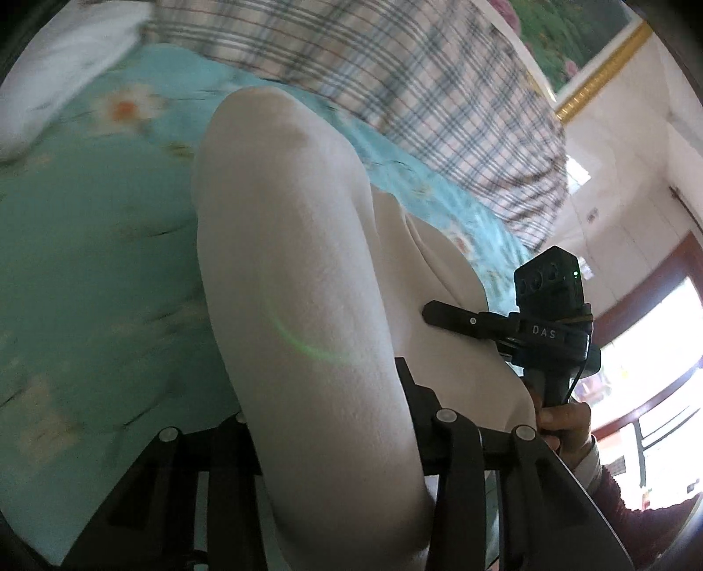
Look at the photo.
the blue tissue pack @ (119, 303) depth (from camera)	not in view
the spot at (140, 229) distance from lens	167 mm
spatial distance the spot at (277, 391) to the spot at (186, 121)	312 mm
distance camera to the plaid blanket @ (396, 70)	326 mm
